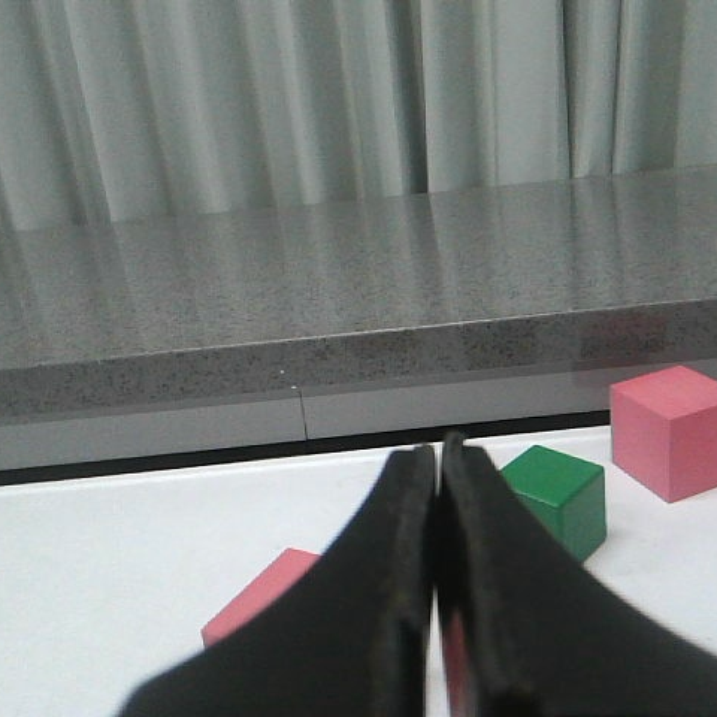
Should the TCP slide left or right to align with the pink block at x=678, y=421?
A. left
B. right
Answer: B
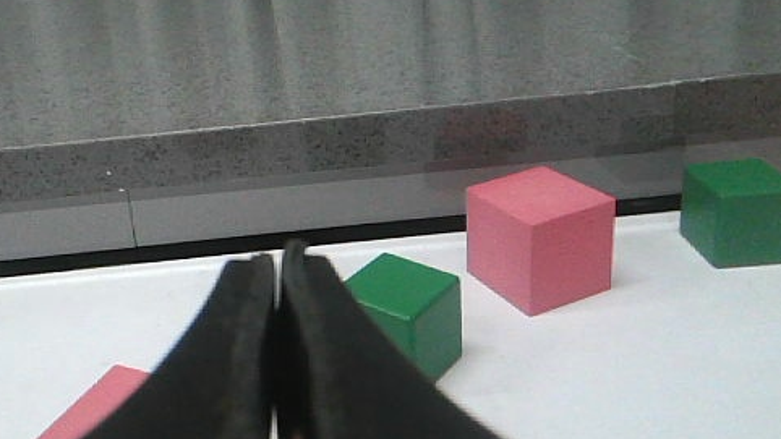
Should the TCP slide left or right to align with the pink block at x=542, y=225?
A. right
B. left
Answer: A
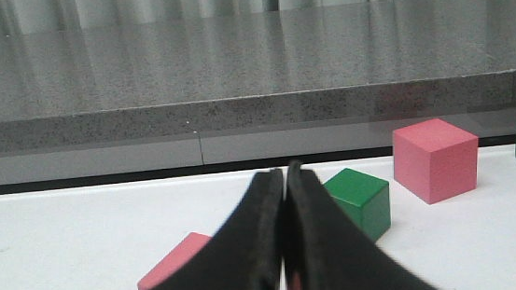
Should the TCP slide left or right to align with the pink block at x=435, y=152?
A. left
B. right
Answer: B
